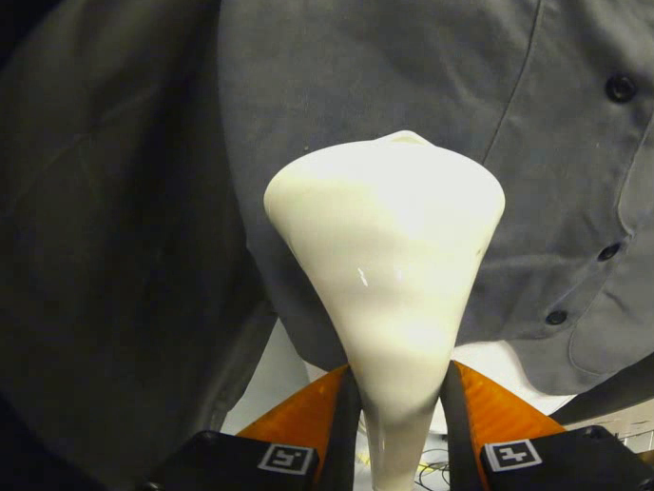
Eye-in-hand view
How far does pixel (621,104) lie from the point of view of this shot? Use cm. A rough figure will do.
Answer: 8 cm.
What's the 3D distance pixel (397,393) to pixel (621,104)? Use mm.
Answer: 176 mm.
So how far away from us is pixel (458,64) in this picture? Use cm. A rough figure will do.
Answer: 10 cm.
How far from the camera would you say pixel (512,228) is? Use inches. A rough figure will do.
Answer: 5 in.
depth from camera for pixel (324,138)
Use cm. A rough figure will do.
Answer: 14 cm.
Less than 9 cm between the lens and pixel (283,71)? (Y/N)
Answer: N.
